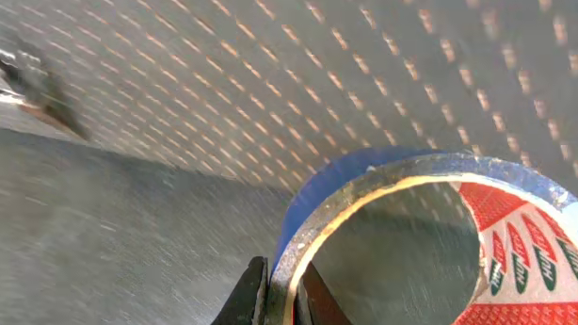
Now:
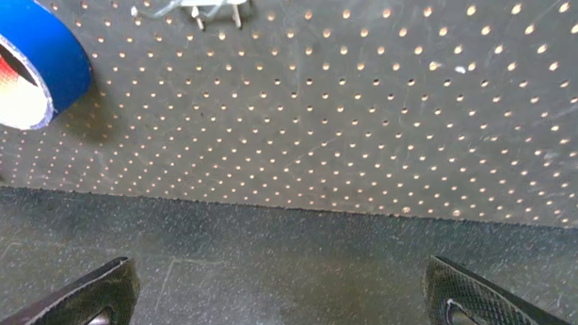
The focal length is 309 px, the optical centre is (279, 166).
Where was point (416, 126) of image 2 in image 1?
out of view
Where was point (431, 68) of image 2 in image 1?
out of view
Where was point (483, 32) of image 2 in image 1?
out of view
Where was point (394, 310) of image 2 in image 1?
out of view
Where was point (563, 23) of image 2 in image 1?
out of view
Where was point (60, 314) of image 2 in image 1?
on the gripper
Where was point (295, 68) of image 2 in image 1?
out of view
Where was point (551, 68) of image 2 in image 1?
out of view
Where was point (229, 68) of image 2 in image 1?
out of view
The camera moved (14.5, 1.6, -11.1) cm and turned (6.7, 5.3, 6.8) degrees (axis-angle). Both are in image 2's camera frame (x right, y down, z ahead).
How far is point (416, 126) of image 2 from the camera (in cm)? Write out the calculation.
Same point in image 1: out of view, so can't triangulate
Depth ≈ 25.5 cm
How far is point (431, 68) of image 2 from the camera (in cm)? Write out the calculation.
Same point in image 1: out of view, so can't triangulate
Depth ≈ 21.8 cm
